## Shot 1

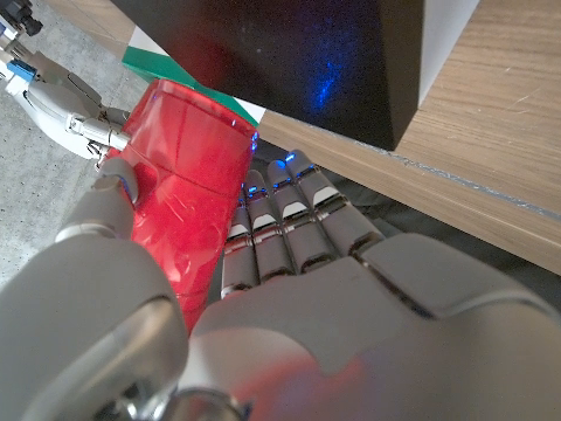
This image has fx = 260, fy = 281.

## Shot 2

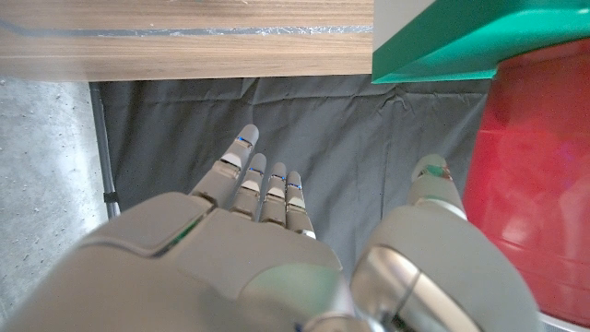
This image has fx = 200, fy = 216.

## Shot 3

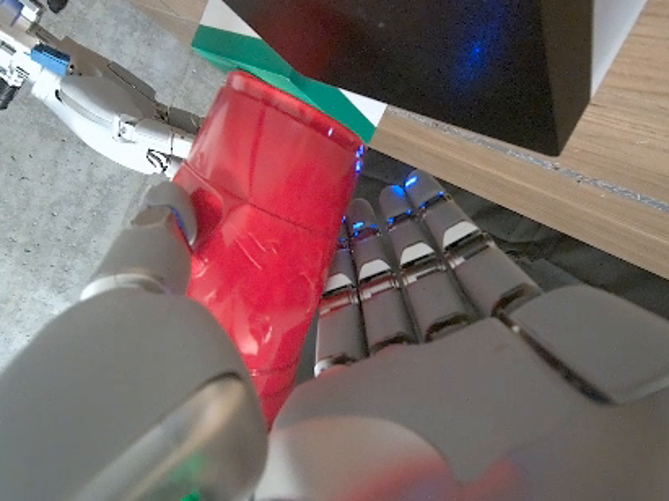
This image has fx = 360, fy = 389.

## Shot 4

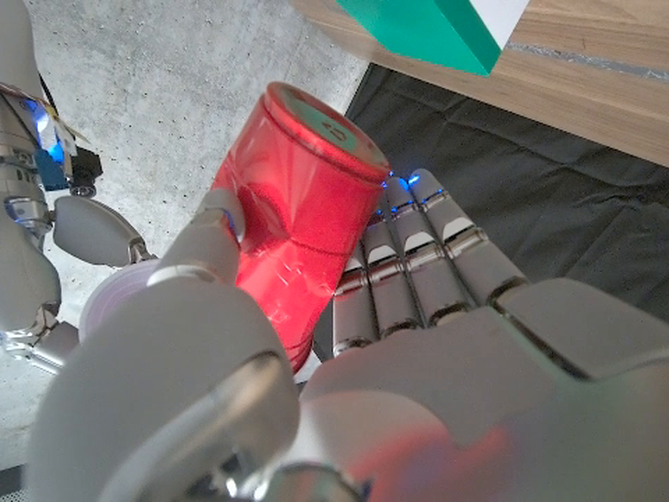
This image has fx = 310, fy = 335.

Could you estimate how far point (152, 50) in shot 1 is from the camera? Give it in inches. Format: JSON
{"value_in": 10.9}
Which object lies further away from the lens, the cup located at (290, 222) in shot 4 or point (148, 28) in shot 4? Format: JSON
{"value": "point (148, 28) in shot 4"}
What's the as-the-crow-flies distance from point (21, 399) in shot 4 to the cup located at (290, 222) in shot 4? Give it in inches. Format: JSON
{"value_in": 53.0}
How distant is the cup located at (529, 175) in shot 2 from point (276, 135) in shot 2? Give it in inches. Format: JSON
{"value_in": 19.2}
